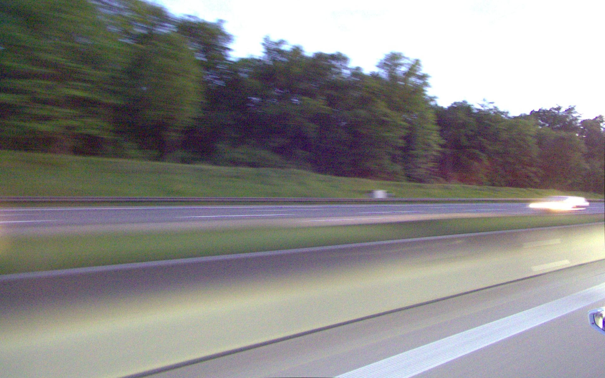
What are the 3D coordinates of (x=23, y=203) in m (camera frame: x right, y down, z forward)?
(-19.08, 0.81, 21.04)

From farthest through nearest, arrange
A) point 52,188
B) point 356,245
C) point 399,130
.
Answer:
point 399,130 → point 52,188 → point 356,245

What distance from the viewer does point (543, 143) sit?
75030 mm

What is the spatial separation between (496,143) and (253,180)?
60.2 meters

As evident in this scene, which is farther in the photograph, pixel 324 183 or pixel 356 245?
pixel 324 183

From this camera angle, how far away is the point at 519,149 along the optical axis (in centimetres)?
7301

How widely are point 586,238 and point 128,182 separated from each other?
95.7 ft

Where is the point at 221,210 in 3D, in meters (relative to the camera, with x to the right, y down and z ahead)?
(-5.65, 1.27, 20.92)

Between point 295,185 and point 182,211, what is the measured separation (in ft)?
57.2

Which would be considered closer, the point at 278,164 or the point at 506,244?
the point at 506,244

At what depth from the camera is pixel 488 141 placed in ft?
219

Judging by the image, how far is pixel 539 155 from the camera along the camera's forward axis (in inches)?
2995

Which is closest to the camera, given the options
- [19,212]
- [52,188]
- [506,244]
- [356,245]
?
[356,245]

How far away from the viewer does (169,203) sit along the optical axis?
25465 mm

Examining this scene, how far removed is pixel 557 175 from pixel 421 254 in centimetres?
8949

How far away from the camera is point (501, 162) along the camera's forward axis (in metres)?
70.9

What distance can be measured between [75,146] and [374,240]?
1927 inches

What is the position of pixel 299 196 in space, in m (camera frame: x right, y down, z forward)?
(-0.52, 0.55, 32.50)

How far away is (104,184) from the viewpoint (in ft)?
83.6

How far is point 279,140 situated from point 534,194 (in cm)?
5568

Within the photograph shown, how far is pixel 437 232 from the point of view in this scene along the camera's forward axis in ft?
19.4

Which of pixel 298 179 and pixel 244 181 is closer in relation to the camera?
pixel 244 181

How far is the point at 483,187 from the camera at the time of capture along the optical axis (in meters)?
57.8
